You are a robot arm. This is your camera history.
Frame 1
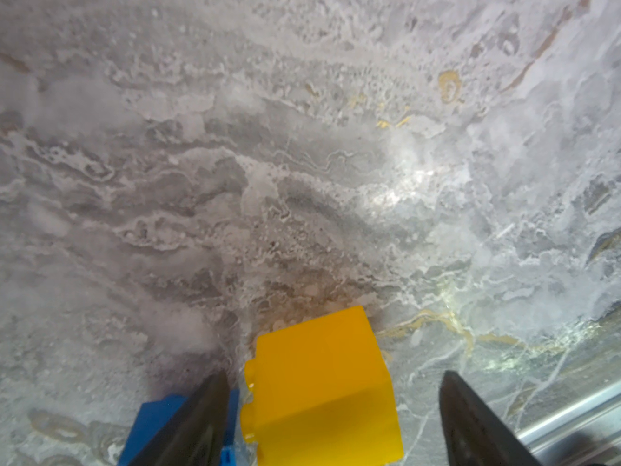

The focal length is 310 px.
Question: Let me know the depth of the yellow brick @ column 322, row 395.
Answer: About 8.8 centimetres

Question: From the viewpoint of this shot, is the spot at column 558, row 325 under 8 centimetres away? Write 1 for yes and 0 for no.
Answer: 0

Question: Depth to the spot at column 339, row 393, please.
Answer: About 8.8 centimetres

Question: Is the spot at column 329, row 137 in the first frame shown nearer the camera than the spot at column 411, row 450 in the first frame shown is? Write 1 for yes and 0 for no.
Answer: 1

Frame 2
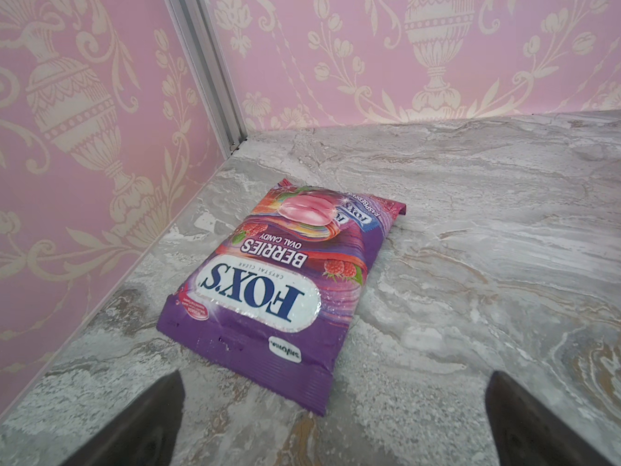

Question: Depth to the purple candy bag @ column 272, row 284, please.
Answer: About 20.9 centimetres

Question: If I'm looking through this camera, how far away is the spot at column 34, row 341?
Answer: About 29.7 centimetres

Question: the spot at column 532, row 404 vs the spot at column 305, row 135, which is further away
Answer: The spot at column 305, row 135

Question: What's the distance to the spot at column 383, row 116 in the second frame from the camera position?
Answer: About 45.5 centimetres

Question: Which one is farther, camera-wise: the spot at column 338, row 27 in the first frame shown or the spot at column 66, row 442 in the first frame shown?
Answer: The spot at column 66, row 442 in the first frame shown

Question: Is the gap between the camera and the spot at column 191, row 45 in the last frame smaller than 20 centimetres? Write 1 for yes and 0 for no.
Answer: 0

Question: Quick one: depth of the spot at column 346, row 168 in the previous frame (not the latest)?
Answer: About 9.4 centimetres

